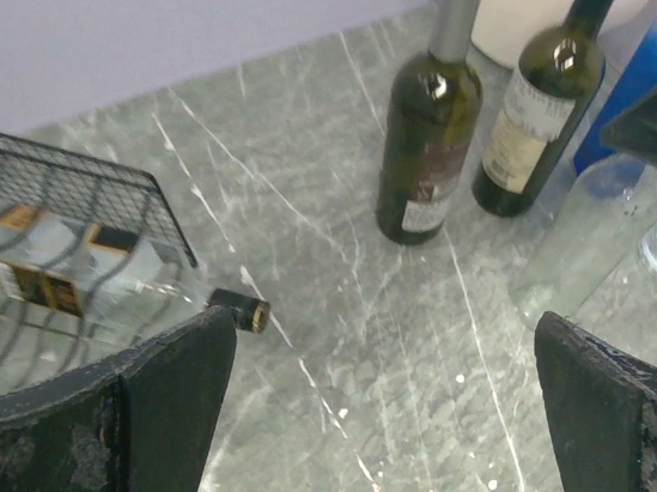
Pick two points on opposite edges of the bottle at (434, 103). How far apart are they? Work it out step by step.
Physical size ≈ 7.0 cm
Opposite edges: (392, 96), (479, 111)
Apparent size = √((479 − 392)² + (111 − 96)²) = 88 px
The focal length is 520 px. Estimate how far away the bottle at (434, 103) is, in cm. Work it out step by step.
Depth = focal length × physical size ÷ apparent size = 520 × 7.0 ÷ 88 = 41.4 cm
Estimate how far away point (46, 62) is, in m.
0.529
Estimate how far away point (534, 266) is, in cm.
49.0
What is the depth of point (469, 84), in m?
0.394
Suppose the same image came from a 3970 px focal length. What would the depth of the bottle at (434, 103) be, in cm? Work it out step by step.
Depth = focal length × physical size ÷ apparent size = 3970 × 7.0 ÷ 88 = 315.8 cm
